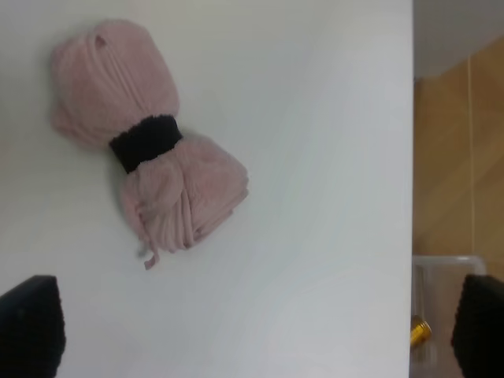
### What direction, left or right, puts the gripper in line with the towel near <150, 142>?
left

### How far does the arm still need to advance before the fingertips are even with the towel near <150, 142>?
Still 25.3 cm.

